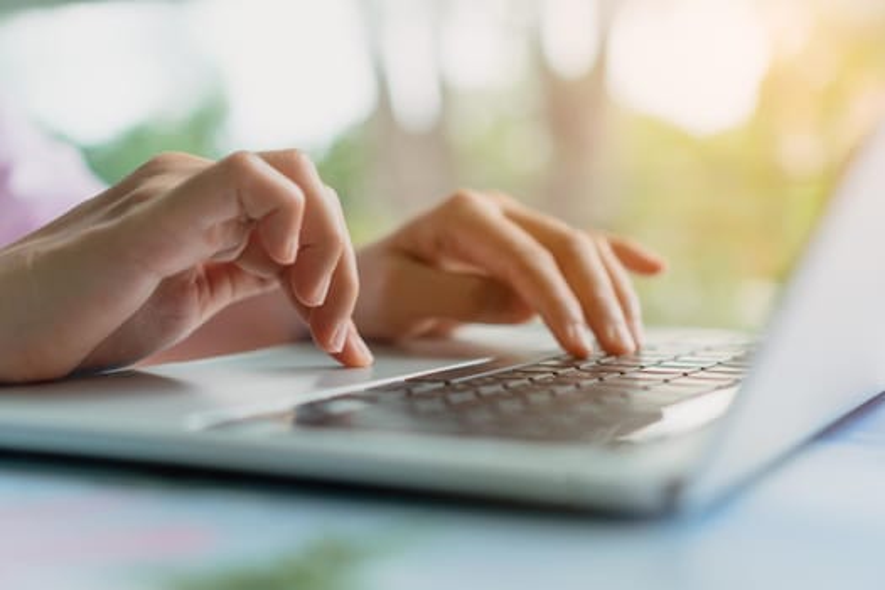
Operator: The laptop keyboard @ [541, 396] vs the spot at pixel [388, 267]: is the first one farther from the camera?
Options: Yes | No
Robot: No
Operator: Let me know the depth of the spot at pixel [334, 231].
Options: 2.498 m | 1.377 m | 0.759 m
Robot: 0.759 m
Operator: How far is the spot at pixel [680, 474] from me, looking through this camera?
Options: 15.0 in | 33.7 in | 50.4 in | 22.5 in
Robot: 22.5 in
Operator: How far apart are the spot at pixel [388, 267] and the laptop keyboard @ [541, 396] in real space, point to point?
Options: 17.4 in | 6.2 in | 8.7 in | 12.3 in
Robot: 12.3 in
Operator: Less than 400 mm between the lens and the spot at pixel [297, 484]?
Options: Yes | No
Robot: No
